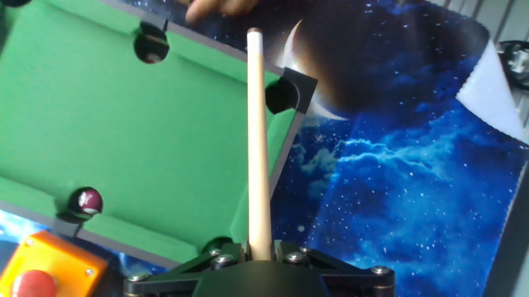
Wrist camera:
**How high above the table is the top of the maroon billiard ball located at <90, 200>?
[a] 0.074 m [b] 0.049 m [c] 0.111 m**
[b]

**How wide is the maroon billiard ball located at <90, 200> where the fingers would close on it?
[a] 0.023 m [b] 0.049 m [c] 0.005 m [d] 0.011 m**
[a]

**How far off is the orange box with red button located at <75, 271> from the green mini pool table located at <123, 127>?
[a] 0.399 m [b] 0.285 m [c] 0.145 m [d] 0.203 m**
[c]

